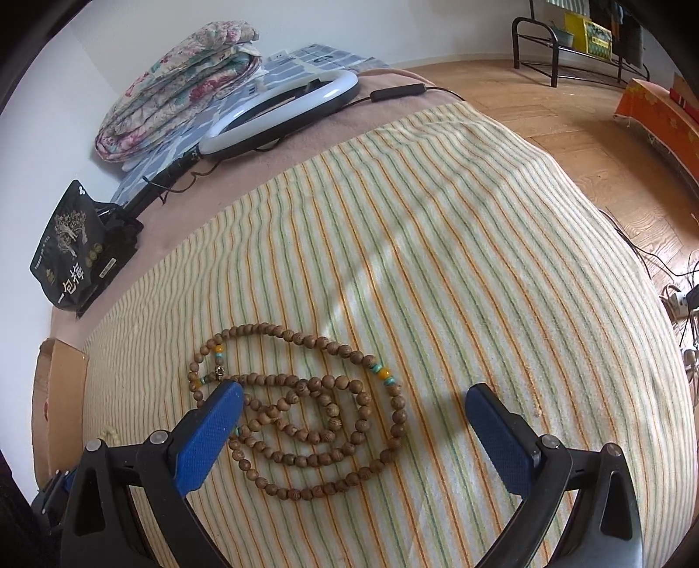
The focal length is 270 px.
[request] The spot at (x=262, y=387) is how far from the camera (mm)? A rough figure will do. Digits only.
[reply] 138
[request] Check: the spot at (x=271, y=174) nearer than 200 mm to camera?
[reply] No.
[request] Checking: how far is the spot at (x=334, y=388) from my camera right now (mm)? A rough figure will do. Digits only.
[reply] 128
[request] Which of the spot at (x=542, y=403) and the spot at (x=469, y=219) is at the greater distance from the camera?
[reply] spot at (x=469, y=219)
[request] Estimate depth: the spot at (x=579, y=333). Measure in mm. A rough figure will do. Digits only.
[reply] 102
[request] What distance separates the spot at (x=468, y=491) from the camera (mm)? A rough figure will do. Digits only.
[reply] 91
